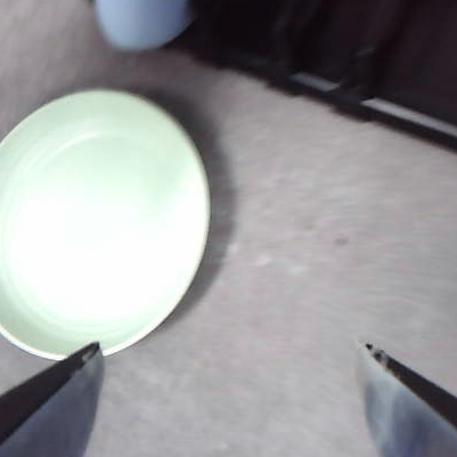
The side offset from the fingertips to the green plate at (x=89, y=218) works out to 11.6 centimetres to the left.
Along where the gripper points, the separation between its tips and the green plate at (x=89, y=218) is 26.8 centimetres.
